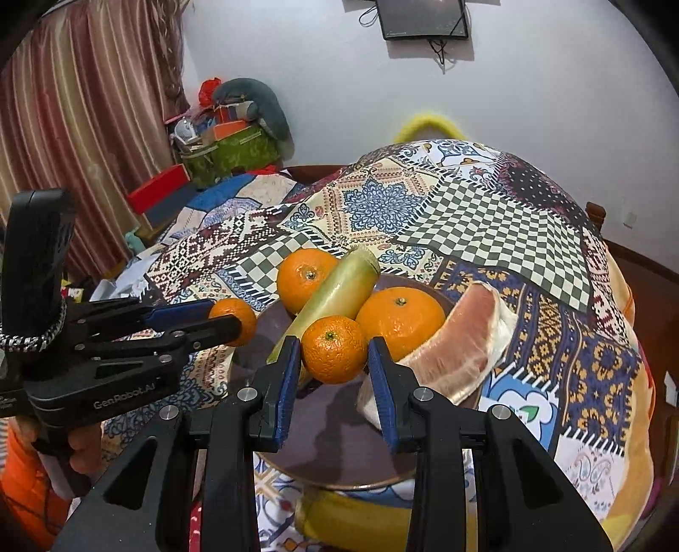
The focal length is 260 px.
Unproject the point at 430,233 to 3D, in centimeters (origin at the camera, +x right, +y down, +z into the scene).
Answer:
(12.8, -6.3, 32.0)

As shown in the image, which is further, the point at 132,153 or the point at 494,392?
the point at 132,153

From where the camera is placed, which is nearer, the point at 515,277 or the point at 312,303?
the point at 312,303

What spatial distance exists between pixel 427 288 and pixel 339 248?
14.2 centimetres

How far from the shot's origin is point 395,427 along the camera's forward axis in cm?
6.5

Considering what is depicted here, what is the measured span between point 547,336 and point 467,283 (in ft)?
0.33

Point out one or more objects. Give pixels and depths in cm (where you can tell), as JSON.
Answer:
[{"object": "red box", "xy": [159, 193], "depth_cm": 87.8}, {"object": "pomelo wedge", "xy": [454, 340], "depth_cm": 14.4}, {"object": "banana", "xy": [361, 518]}, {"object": "husked corn cob", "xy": [335, 293], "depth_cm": 18.6}, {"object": "dark purple plate", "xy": [340, 446], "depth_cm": 14.9}]

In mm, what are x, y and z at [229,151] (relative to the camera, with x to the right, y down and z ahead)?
(-587, -742, 1287)

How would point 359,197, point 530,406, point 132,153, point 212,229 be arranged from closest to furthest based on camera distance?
point 530,406, point 212,229, point 359,197, point 132,153

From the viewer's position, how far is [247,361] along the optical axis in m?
0.20

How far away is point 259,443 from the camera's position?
2.49 inches

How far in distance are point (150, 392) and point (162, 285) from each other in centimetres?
32.2

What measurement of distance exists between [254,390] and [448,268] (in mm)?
251

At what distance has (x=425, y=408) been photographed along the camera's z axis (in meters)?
0.07

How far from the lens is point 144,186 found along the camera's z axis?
84.2cm

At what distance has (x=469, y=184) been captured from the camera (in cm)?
38.0

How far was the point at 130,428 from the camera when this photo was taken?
6.13 inches

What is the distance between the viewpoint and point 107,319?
0.13m
